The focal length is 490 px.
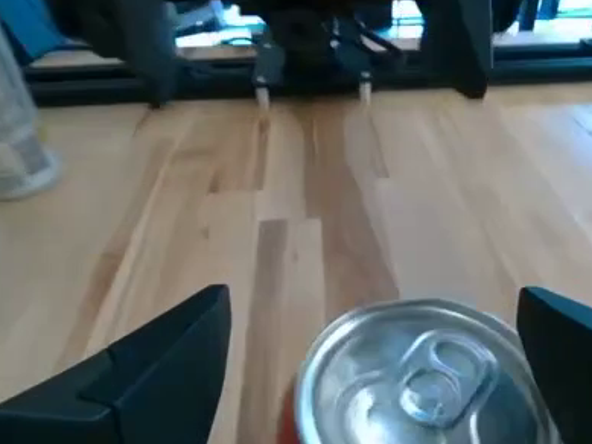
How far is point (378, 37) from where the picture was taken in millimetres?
549

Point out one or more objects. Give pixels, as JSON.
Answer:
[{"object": "can", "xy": [422, 388]}]

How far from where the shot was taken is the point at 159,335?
81 mm

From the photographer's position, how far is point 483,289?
28.6cm

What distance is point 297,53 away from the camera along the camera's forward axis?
519 millimetres

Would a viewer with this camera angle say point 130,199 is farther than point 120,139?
No

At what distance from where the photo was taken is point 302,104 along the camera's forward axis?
0.52 meters

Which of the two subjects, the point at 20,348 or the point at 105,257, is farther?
the point at 105,257

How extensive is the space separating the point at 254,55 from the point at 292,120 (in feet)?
0.48

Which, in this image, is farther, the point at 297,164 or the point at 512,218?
the point at 297,164

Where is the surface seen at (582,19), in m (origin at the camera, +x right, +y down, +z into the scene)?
(1.918, -1.366, 3.135)

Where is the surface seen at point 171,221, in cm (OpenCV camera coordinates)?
(-8.9, -0.1, 36.6)

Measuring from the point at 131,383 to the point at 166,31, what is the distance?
0.11 metres

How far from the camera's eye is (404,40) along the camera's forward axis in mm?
600

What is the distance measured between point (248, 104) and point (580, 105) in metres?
0.34

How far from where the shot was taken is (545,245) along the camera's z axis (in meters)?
0.31

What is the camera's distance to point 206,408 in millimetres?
91

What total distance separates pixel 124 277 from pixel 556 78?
0.48 metres
